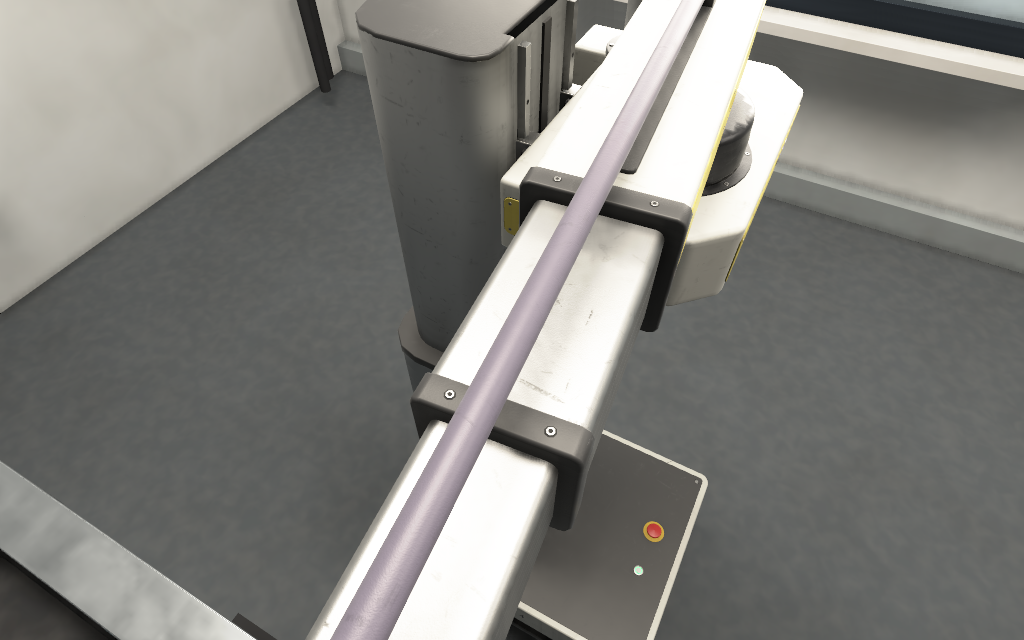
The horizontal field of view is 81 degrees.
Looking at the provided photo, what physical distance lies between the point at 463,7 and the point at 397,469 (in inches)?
55.94

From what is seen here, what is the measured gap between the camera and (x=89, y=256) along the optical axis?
7.615 feet

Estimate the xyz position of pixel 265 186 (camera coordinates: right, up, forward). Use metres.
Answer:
(-1.062, 0.575, 2.589)

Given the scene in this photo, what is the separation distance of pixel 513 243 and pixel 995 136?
96.75 inches

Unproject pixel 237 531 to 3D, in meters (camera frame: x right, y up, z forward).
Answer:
(-0.751, -0.579, 1.644)

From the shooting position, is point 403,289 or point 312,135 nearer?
point 403,289

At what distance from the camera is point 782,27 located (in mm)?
1942

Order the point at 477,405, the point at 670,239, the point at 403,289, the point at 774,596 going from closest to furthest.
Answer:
1. the point at 477,405
2. the point at 670,239
3. the point at 774,596
4. the point at 403,289

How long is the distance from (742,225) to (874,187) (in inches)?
87.79

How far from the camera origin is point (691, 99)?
0.390m

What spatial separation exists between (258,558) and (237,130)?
1.986m

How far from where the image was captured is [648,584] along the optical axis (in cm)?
131.6

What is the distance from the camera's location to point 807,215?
2462 mm

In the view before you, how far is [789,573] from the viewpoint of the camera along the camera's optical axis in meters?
1.570

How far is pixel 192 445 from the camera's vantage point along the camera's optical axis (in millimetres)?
1809

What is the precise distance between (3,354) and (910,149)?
3.266 metres

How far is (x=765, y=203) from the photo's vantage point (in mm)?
2510

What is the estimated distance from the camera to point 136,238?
2.385m

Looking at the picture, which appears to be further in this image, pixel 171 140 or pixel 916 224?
pixel 171 140

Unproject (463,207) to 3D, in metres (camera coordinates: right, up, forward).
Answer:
(-0.053, 0.124, 0.661)

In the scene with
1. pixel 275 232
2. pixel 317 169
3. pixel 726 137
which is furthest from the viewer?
pixel 317 169

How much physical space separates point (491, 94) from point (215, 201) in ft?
7.657

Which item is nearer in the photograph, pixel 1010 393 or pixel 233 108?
pixel 1010 393
